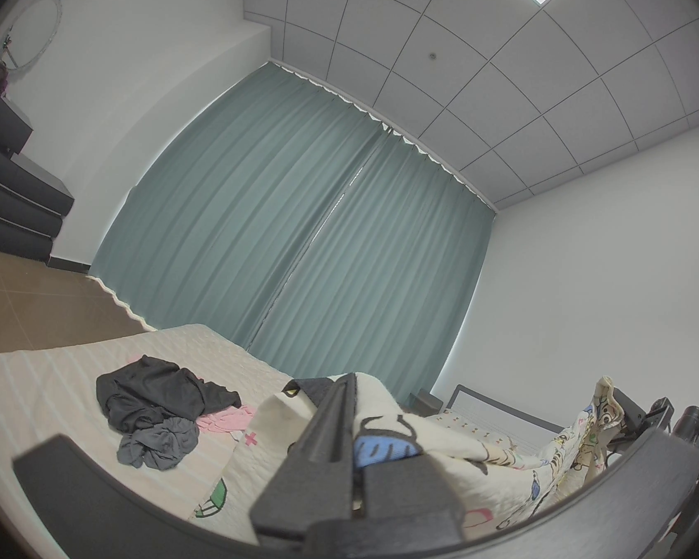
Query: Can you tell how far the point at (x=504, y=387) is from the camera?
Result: roughly 4.0 ft
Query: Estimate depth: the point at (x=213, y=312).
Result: roughly 4.9 ft
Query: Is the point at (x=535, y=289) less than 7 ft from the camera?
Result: yes
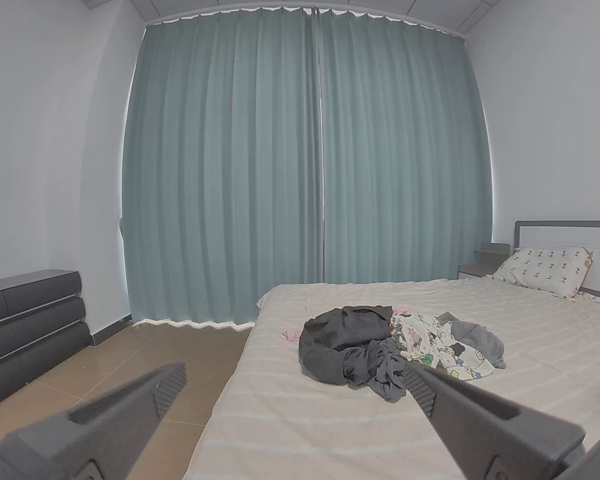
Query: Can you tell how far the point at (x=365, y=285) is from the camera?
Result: roughly 4.8 ft
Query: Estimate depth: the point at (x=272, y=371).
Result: roughly 1.8 ft
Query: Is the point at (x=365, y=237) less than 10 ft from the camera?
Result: yes
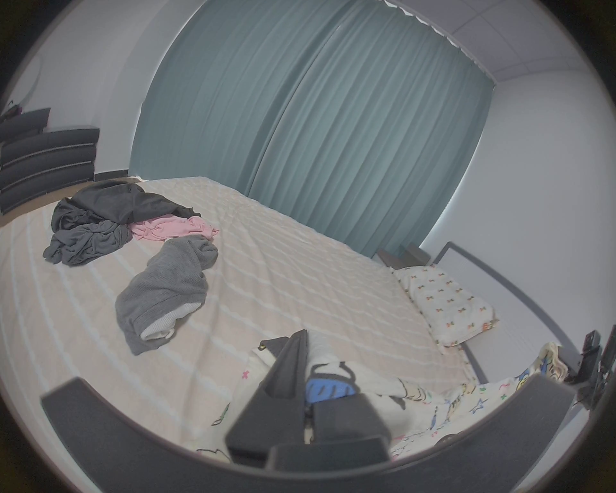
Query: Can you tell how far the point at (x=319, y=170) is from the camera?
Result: roughly 4.2 ft
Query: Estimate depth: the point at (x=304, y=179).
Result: roughly 4.3 ft
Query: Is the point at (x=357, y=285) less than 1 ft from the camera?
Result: no
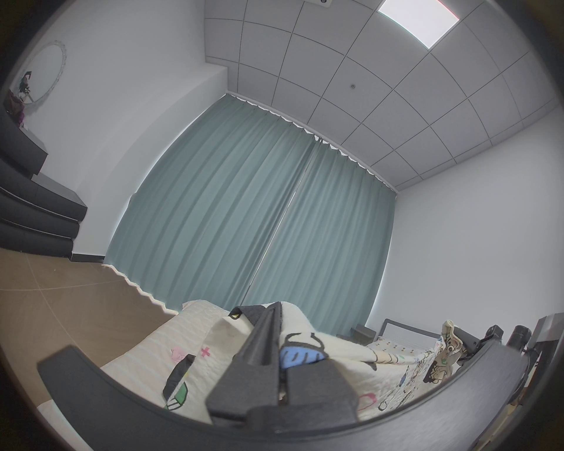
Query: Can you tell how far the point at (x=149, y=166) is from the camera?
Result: roughly 4.4 ft
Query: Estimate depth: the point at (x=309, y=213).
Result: roughly 5.9 ft
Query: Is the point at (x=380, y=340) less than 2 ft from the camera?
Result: no
